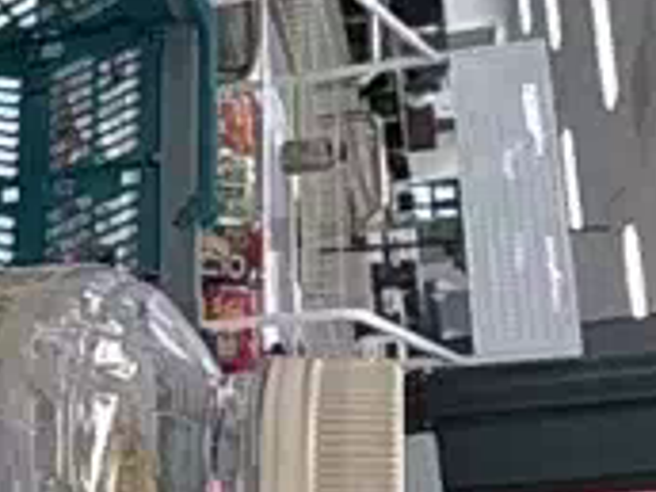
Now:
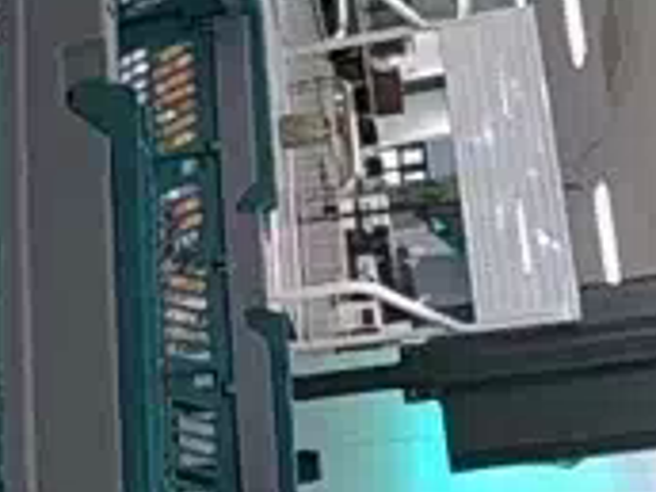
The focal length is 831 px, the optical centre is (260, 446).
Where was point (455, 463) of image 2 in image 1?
out of view
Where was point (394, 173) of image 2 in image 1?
[426, 209]
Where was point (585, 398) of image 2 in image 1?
[584, 437]
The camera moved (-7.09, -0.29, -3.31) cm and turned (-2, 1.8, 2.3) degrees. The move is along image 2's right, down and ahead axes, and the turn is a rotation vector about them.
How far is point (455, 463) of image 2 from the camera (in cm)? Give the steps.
Same point in image 1: out of view, so can't triangulate
Depth by eye ≈ 165.8 cm
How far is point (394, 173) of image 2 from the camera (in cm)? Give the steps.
Same point in image 1: (426, 209)
Lens distortion: small
Corrected for the turn = (426, 209) rotated by (2, -1.8, -2.3) degrees = (390, 173)
Shift in x = 390 − 394 = -4 px, too small to triangulate
Depth by eye ≈ 849.4 cm
